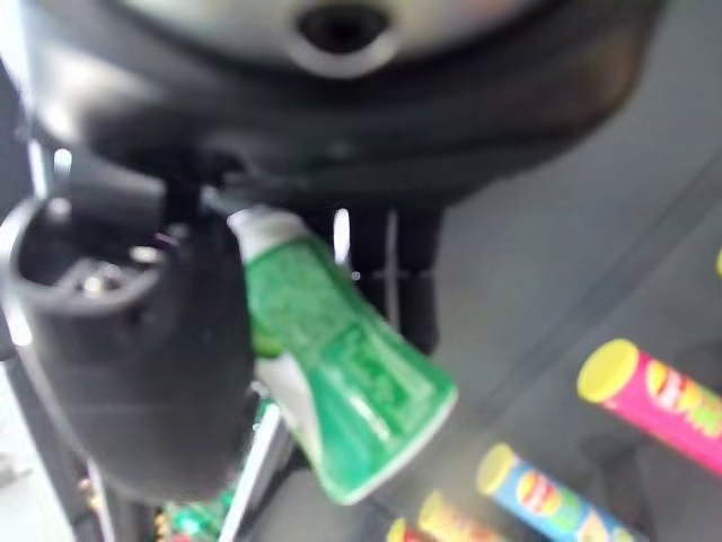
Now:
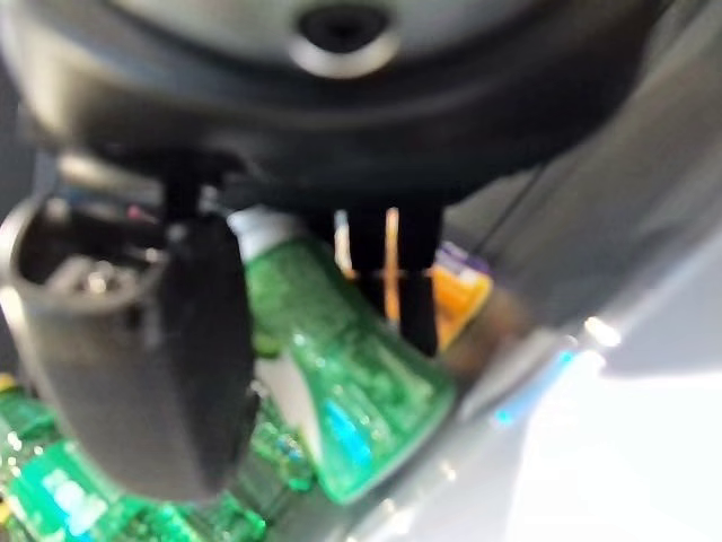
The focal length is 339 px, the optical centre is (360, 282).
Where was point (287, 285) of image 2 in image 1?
moved
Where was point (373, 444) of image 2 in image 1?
moved
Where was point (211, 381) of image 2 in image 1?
on the gripper
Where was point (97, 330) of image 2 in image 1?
on the gripper
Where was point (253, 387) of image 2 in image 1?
on the gripper
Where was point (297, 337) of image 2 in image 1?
moved
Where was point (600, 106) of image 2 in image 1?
on the gripper
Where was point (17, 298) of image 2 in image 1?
on the gripper
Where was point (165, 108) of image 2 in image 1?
on the gripper
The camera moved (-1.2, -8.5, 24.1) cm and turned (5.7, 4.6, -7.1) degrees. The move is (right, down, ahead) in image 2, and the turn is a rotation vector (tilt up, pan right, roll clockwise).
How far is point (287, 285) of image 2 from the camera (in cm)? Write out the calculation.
Match in image 1: it moved, so can't triangulate
Depth: about 9.4 cm
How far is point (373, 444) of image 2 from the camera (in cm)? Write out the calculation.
Match in image 1: it moved, so can't triangulate
Depth: about 8.9 cm
